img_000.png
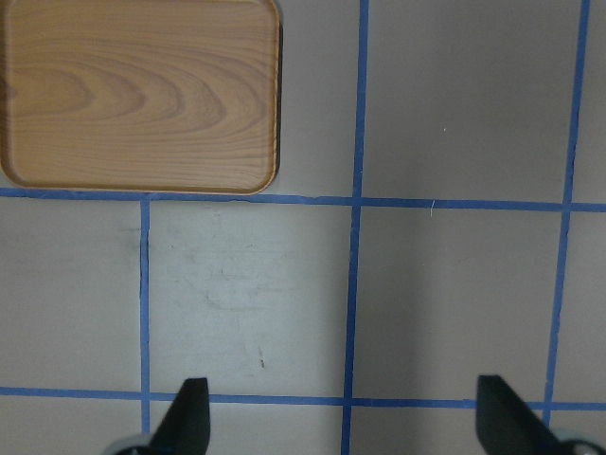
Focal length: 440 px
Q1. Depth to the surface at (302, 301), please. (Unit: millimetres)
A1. Roughly 512 mm.

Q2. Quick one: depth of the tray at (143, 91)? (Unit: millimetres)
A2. Roughly 485 mm.

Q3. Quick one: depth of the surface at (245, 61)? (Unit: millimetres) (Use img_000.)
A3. Roughly 483 mm.

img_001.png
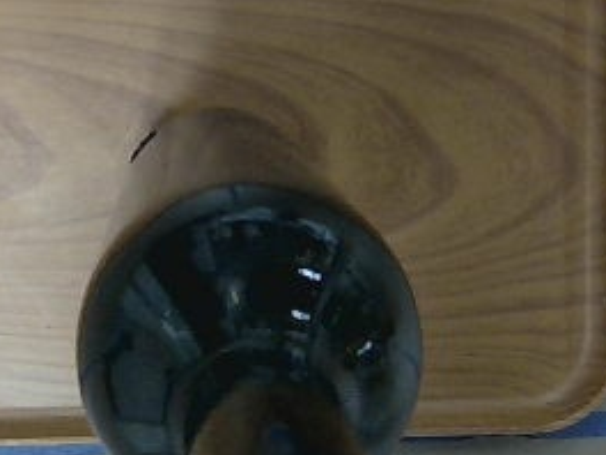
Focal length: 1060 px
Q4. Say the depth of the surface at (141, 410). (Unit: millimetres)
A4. Roughly 204 mm.

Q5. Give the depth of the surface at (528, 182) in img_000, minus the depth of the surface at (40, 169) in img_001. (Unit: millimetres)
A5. 120 mm.

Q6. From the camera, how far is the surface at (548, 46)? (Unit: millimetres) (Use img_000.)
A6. Roughly 485 mm.

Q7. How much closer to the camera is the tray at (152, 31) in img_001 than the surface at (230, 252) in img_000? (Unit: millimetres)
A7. 131 mm.

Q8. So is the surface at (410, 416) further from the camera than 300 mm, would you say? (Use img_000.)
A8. Yes.

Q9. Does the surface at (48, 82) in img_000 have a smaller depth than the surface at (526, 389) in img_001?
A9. No.

